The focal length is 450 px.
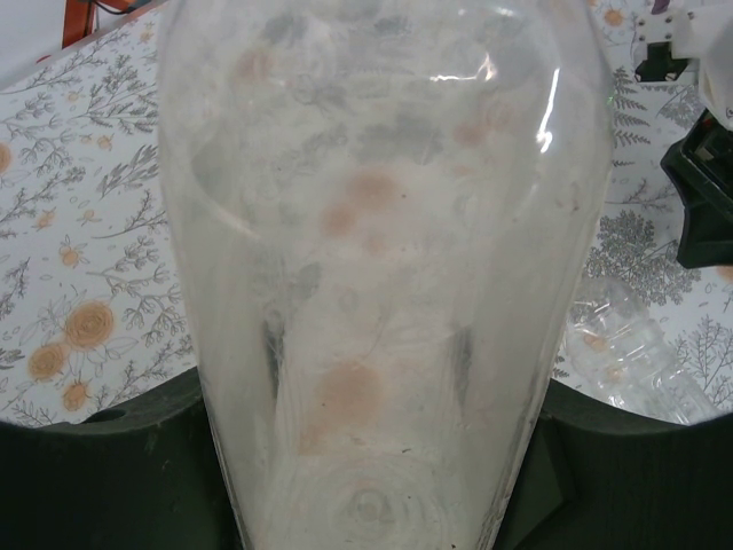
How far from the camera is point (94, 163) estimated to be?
41.5 centimetres

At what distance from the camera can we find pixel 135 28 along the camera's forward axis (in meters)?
0.469

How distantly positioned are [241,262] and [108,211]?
0.552ft

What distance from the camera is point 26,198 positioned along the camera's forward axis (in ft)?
1.326

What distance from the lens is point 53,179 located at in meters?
0.410

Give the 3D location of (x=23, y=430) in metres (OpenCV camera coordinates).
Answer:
(-0.026, 0.012, 0.034)

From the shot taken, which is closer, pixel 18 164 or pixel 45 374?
pixel 45 374

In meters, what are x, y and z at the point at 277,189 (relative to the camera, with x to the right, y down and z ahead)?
(-0.060, -0.062, 0.321)

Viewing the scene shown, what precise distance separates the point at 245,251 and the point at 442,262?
0.138 meters

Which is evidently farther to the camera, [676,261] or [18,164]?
[18,164]

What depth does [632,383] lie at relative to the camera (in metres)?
0.339

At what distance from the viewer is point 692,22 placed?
0.841ft

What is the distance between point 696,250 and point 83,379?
48.0 centimetres

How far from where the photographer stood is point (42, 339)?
36.1 centimetres

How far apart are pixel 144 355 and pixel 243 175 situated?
164 mm

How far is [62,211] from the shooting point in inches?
15.70

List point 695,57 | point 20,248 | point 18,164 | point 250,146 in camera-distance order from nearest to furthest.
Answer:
point 695,57
point 250,146
point 20,248
point 18,164

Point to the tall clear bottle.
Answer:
[378,287]
